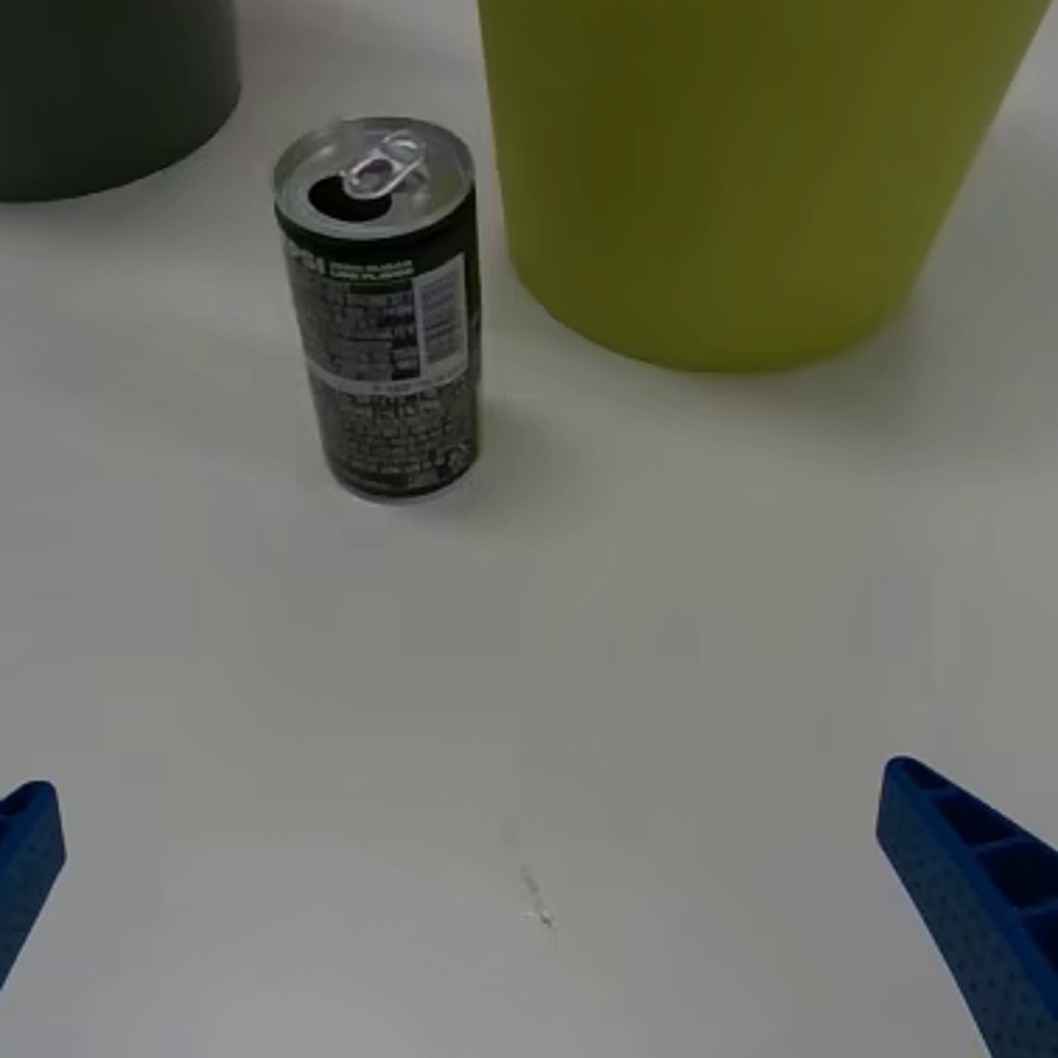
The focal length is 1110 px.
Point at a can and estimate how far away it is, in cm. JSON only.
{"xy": [379, 244], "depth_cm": 26.7}
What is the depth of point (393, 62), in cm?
51.3
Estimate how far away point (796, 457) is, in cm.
34.9
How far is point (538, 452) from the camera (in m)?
0.354
